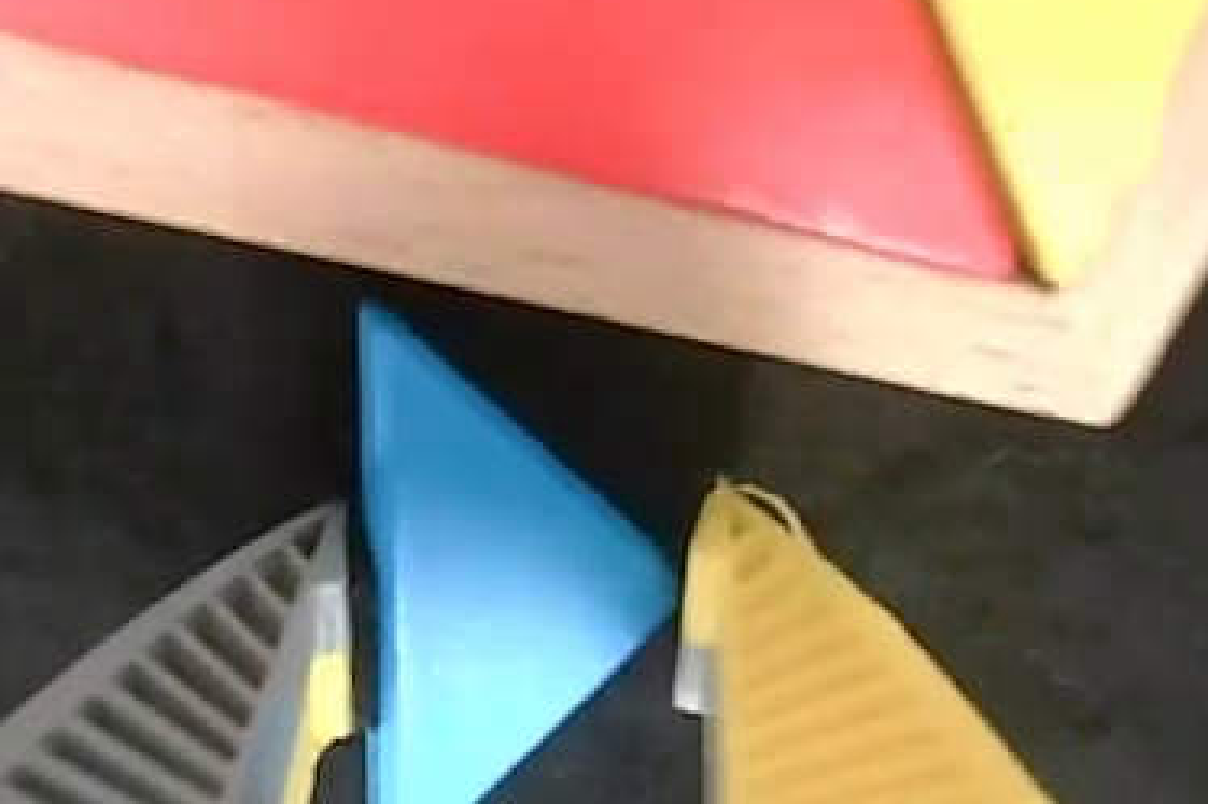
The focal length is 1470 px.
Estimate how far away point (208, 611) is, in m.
0.11
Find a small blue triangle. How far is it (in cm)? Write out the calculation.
Position in the image: (482, 592)
Edges: (375, 592), (672, 577)
Apparent span = √((672 − 375)² + (592 − 577)²) = 297 px
Real span ≈ 2.4 cm
Depth = focal length × real span / apparent span = 1470 × 2.4 / 297 = 11.9 cm
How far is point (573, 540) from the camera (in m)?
0.11
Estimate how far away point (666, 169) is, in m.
0.11
